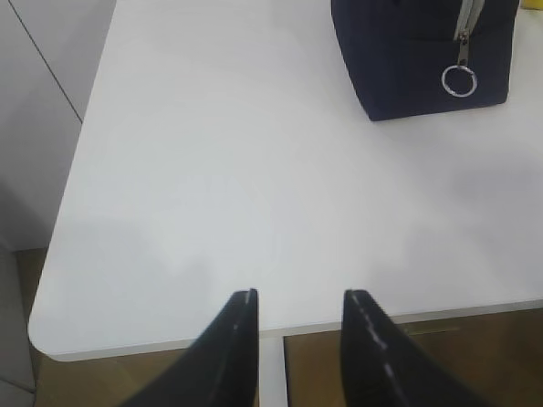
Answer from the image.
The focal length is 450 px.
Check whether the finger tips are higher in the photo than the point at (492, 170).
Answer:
No
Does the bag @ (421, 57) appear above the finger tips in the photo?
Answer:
Yes
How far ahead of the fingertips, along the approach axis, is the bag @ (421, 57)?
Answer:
32.3 centimeters
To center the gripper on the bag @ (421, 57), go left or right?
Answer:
Right
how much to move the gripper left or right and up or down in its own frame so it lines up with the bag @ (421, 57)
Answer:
Right by 11.1 centimeters, up by 5.1 centimeters
